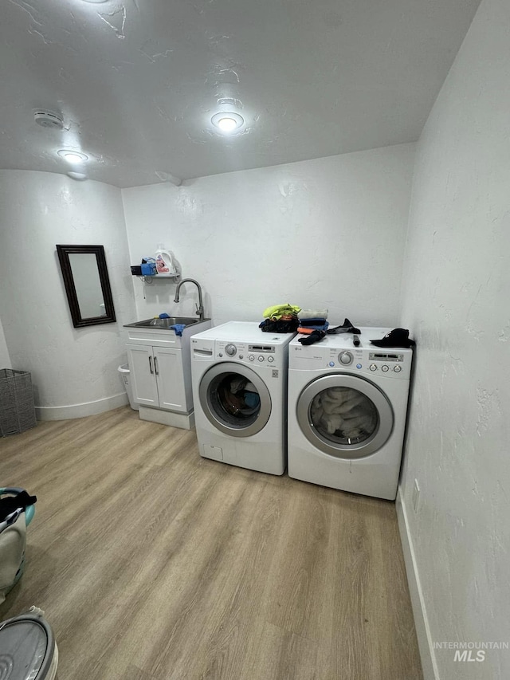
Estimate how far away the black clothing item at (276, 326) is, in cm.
189.0
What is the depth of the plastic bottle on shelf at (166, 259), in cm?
255.7
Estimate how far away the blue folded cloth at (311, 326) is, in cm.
190.2
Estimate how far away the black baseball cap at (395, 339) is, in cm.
141.8
